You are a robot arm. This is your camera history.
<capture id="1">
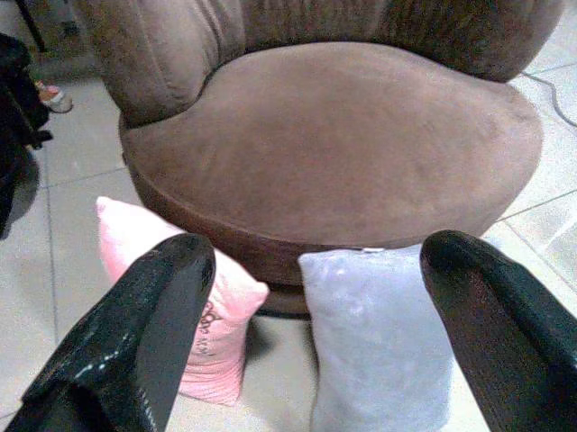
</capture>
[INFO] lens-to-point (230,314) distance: 48.0 cm
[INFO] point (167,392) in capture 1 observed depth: 7.5 cm
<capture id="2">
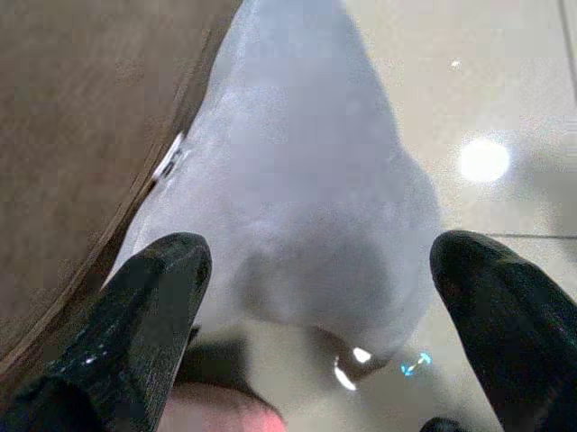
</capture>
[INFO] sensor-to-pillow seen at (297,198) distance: 21.9 cm
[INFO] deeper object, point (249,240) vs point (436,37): Point (436,37)
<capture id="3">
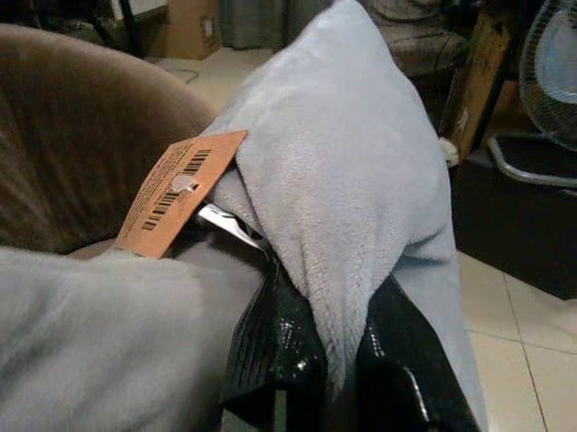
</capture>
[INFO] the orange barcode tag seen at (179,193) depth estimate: 12.2 cm
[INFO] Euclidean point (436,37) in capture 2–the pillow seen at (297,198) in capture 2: 58.0 cm
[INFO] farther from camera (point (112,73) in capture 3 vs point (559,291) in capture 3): Point (559,291) in capture 3
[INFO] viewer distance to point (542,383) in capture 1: 6.1 cm
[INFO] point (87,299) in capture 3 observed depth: 7.5 cm
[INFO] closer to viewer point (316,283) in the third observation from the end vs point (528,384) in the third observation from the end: Point (528,384) in the third observation from the end
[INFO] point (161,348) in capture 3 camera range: 8.0 cm
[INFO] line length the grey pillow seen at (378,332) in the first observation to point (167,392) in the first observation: 44.7 cm
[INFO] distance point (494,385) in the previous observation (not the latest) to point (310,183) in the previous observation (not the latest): 16.1 cm
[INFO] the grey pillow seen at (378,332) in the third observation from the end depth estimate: 48.3 cm
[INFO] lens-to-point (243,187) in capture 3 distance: 10.6 cm
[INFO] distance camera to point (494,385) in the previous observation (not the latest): 7.7 cm
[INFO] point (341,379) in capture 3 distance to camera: 6.3 cm
